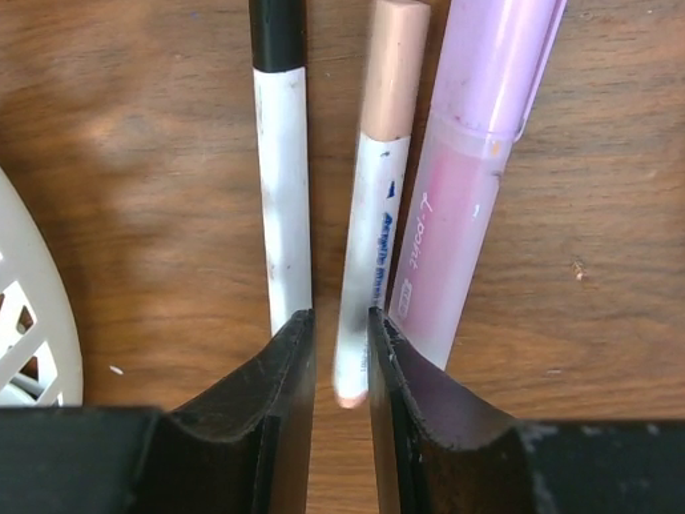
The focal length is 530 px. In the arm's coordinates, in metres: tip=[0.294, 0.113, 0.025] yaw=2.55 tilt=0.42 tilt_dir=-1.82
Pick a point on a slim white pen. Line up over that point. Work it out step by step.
Slim white pen: at (361, 237)
Spot straight below the gripper: (342, 310)
Error right in the image ≈ 0.005 m
Error up in the image ≈ 0.025 m
Image right, in the arm's axes = (cos(yaw), sin(yaw)) = (cos(2.55), sin(2.55)) = (-0.830, 0.558)
Image up, in the arm's axes = (-sin(yaw), cos(yaw)) = (-0.558, -0.830)
Move = error right * image right + error up * image up = 0.005 * (-0.830, 0.558) + 0.025 * (-0.558, -0.830) = (-0.018, -0.018) m
New position = tip + move = (0.294, 0.113) + (-0.018, -0.018) = (0.276, 0.095) m
Distance to move = sqrt((-0.018)^2 + (-0.018)^2) = 0.025 m
Lined up already (within 0.02 m)? 0.025 >= 0.02, so no
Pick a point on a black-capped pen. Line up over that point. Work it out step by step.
Black-capped pen: at (282, 196)
Spot straight below the gripper: (342, 310)
Error right in the image ≈ -0.015 m
Error up in the image ≈ 0.035 m
Image right, in the arm's axes = (cos(yaw), sin(yaw)) = (cos(2.55), sin(2.55)) = (-0.830, 0.558)
Image up, in the arm's axes = (-sin(yaw), cos(yaw)) = (-0.558, -0.830)
Move = error right * image right + error up * image up = -0.015 * (-0.830, 0.558) + 0.035 * (-0.558, -0.830) = (-0.007, -0.037) m
New position = tip + move = (0.294, 0.113) + (-0.007, -0.037) = (0.287, 0.076) m
Distance to move = sqrt((-0.007)^2 + (-0.037)^2) = 0.038 m
Lined up already (within 0.02 m)? 0.038 >= 0.02, so no
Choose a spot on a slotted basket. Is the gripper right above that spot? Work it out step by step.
Slotted basket: at (35, 297)
Spot straight below the gripper: (342, 310)
Error right in the image ≈ -0.083 m
Error up in the image ≈ 0.009 m
Image right, in the arm's axes = (cos(yaw), sin(yaw)) = (cos(2.55), sin(2.55)) = (-0.830, 0.558)
Image up, in the arm's axes = (-sin(yaw), cos(yaw)) = (-0.558, -0.830)
Move = error right * image right + error up * image up = -0.083 * (-0.830, 0.558) + 0.009 * (-0.558, -0.830) = (0.064, -0.054) m
New position = tip + move = (0.294, 0.113) + (0.064, -0.054) = (0.358, 0.059) m
Distance to move = sqrt(0.064^2 + (-0.054)^2) = 0.084 m
Lined up (within 0.02 m)? 0.084 >= 0.02, so no
